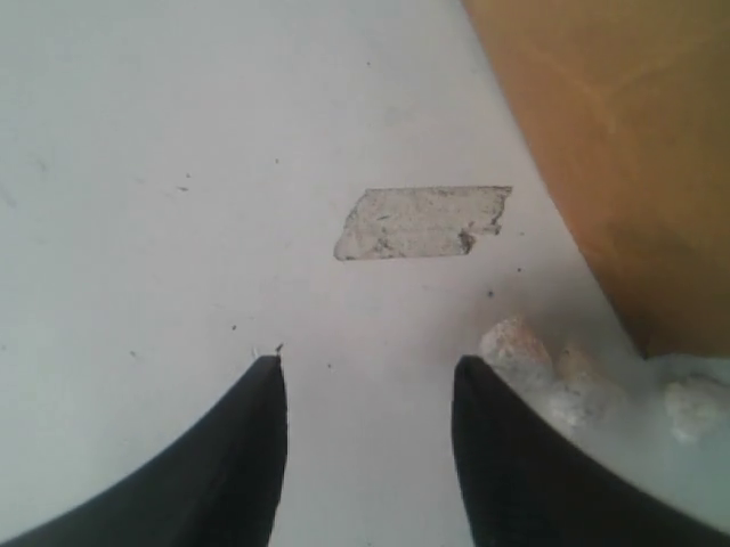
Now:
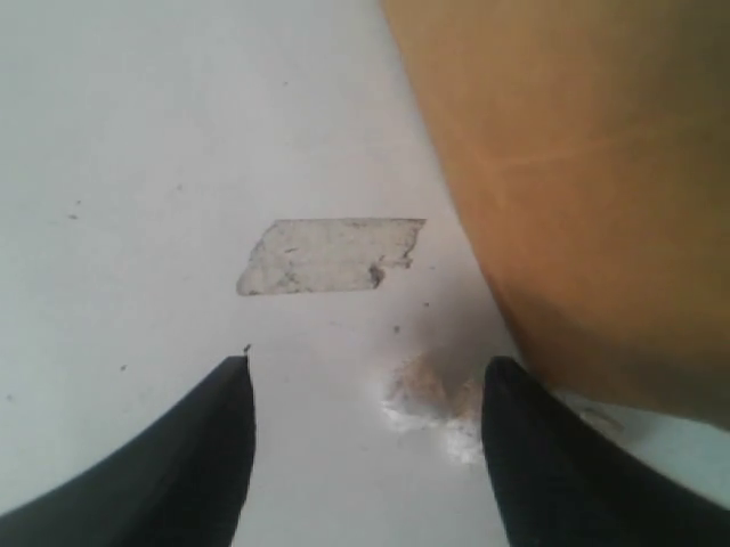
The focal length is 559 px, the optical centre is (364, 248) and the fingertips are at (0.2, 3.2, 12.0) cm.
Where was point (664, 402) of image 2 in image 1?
out of view
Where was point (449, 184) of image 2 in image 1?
[533, 152]
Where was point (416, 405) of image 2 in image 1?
[520, 363]
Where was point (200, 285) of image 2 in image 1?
[299, 251]
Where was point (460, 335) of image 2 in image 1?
[555, 299]
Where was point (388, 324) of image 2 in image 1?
[481, 288]
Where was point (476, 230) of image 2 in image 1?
[566, 192]
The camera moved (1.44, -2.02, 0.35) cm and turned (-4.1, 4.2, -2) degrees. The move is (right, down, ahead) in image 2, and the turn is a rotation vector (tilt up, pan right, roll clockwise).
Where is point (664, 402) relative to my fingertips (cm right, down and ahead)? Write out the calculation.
Match in image 1: out of view, so can't triangulate
Depth by eye: about 11.1 cm
Right of the camera = (x - centre x) * depth / focal length = (664 - 364) * 11.1 / 559 = 6.0 cm
Down from the camera = (y - centre y) * depth / focal length = (402 - 248) * 11.1 / 559 = 3.1 cm
From the fingertips = (right, down, depth) - fingertips = (6.0, 3.1, 11.1) - (0.2, 3.2, 12.0) = (5.8, -0.1, -0.9) cm
Between the fingers? no
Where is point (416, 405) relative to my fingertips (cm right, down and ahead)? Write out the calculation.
Match in image 1: (520, 363)
Lens distortion: small
With the camera's turn undone = (520, 363) rotated by (4.1, -4.2, 2) degrees = (472, 325)
Shift in y = 325 - 405 = -80 px
Pixels from centre = 325 - 248 = 77 px
Depth = (focal length * move down - pixels from centre * move ahead) / shift = (559 * (-2.02) - 77 * 0.35) / (-80) = (-1129.18 - 26.95) / (-80) = -1156.13 / (-80) = 14.5 cm
Right of the camera = (x - centre x) * depth / focal length = (416 - 364) * 14.5 / 559 = 1.3 cm
Down from the camera = (y - centre y) * depth / focal length = (405 - 248) * 14.5 / 559 = 4.1 cm
From the fingertips = (right, down, depth) - fingertips = (1.3, 4.1, 14.5) - (0.2, 3.2, 12.0) = (1.1, 0.9, 2.5) cm
Between the fingers? no
